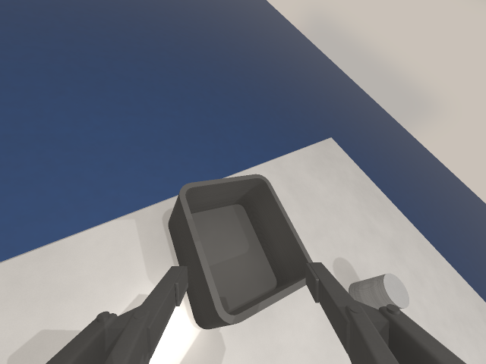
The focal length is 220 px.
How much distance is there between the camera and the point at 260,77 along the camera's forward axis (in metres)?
2.661

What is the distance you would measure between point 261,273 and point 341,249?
0.164 metres

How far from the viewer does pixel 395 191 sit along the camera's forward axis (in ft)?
8.012

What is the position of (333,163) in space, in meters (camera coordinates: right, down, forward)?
(0.206, -0.043, 0.505)

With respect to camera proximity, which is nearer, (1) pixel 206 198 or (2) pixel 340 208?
(1) pixel 206 198

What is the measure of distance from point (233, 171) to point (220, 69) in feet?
4.491

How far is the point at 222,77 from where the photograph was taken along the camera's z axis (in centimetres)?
229.7

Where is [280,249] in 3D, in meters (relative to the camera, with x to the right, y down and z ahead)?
(0.045, 0.084, 0.272)

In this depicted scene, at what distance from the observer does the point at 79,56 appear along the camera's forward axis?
1.629 meters

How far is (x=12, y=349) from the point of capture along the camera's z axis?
0.550 ft

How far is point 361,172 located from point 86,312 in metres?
0.561

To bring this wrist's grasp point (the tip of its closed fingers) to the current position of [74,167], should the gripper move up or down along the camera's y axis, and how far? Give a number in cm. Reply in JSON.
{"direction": "up", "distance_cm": 13.6}

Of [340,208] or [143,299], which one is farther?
[340,208]

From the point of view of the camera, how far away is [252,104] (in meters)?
2.229

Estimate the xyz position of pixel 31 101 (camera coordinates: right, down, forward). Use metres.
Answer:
(-1.217, -0.465, 1.269)

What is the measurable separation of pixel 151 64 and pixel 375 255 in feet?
7.163

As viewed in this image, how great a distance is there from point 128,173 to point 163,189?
0.210 metres

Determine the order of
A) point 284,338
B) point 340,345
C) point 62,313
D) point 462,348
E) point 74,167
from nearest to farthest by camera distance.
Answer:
1. point 62,313
2. point 284,338
3. point 340,345
4. point 462,348
5. point 74,167

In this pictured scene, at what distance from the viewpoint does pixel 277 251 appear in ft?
0.905

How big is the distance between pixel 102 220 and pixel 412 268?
1.198m

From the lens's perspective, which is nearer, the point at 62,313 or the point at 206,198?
the point at 62,313

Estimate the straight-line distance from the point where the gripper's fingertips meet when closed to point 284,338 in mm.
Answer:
171

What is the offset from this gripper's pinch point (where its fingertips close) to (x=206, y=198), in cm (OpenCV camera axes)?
(-4.6, -3.8, 12.8)

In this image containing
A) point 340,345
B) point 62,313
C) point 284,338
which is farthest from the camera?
point 340,345

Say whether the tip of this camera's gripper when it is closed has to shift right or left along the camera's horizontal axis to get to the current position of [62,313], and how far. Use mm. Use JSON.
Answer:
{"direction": "left", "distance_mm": 157}

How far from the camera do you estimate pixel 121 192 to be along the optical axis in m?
1.186

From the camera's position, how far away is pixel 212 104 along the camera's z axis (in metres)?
1.963
